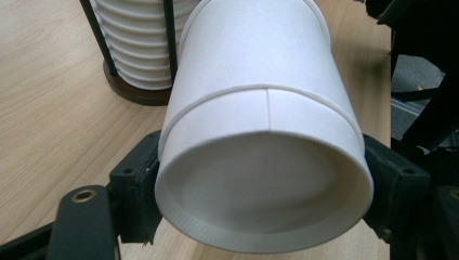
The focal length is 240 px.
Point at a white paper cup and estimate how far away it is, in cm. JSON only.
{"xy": [246, 113], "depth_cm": 5.7}
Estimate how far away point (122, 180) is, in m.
0.07
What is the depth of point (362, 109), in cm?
27.2
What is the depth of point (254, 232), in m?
0.09
